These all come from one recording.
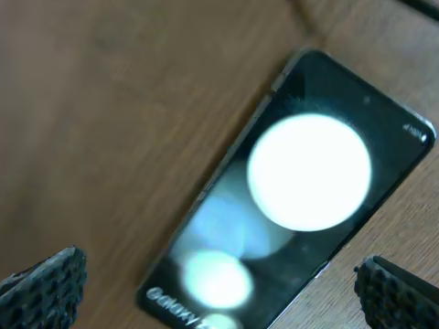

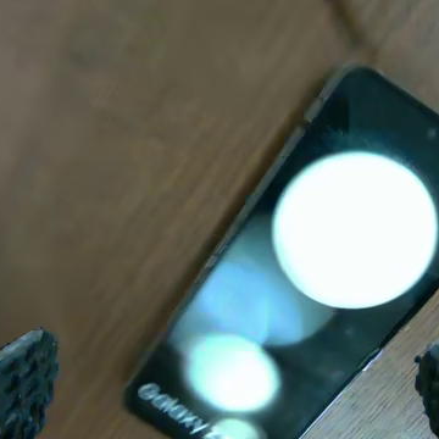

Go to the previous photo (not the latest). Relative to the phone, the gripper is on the left.
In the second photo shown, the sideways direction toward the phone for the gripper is right.
